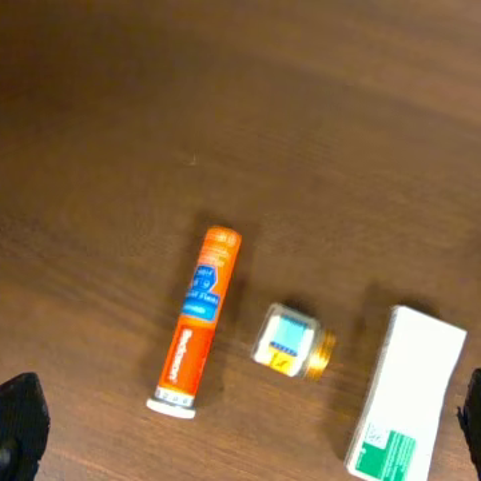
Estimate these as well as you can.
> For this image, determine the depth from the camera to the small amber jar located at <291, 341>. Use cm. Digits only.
30.0
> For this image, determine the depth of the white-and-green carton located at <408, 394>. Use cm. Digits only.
30.1
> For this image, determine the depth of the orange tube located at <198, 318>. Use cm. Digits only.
31.5
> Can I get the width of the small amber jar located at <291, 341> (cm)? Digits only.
5.1
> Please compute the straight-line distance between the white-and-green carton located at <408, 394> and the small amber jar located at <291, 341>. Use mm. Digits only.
89
